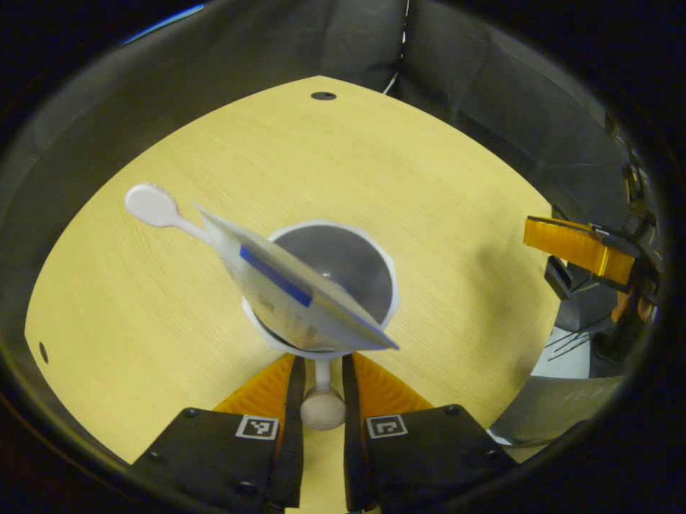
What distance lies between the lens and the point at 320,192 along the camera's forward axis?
0.921 feet

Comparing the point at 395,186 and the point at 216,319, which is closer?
the point at 216,319

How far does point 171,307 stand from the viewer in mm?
205

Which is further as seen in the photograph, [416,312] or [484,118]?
[484,118]

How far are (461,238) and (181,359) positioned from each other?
391mm

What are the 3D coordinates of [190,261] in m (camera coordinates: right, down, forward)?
(-0.181, 0.005, 0.228)

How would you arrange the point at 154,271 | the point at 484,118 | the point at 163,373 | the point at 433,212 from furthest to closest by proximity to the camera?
the point at 484,118 → the point at 433,212 → the point at 154,271 → the point at 163,373

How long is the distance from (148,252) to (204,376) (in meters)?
0.196

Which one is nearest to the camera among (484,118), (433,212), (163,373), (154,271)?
(163,373)

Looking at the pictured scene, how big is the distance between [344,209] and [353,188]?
4.3 centimetres

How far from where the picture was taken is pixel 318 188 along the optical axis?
28.3 centimetres

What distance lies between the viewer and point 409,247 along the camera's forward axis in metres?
0.265

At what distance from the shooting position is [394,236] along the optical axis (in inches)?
10.57

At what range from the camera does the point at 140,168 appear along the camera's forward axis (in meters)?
0.267

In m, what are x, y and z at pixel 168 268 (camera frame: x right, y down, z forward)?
(-0.214, 0.015, 0.221)

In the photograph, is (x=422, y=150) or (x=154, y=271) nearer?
(x=154, y=271)

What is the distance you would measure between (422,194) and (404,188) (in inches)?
1.14

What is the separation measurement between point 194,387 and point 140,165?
1.445ft

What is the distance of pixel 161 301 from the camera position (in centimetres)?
20.5

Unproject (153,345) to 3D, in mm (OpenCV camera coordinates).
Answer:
(-223, 121, 184)

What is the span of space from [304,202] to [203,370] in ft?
0.838

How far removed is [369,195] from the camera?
0.289 metres

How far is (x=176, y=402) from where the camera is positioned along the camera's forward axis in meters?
0.161
